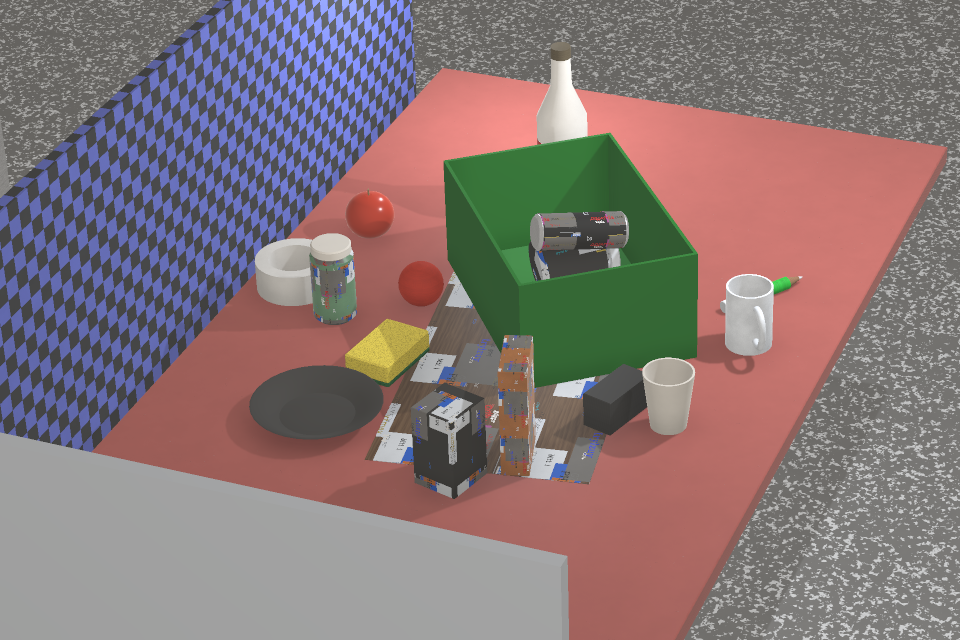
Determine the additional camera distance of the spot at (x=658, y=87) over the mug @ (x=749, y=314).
238 centimeters
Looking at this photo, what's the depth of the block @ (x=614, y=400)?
376 centimeters
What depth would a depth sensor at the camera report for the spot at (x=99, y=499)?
310 centimeters
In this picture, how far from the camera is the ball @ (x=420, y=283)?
404 centimeters
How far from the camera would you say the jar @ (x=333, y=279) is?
400 centimeters
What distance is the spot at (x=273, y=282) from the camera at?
409 centimeters
